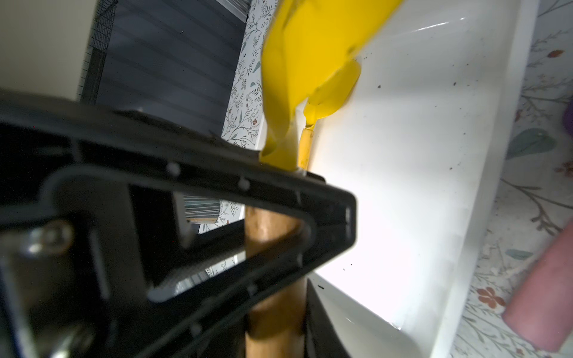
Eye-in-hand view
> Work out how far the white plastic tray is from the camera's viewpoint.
roughly 20.5 centimeters
